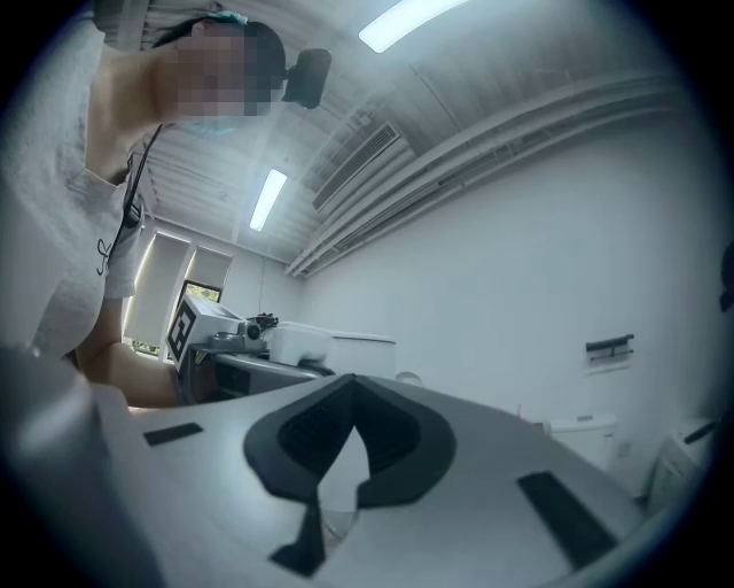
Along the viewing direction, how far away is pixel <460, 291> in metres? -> 1.28 meters
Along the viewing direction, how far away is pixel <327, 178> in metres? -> 1.79 meters
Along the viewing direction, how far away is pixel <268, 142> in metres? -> 1.29 meters
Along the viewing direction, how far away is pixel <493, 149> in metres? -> 1.07 meters
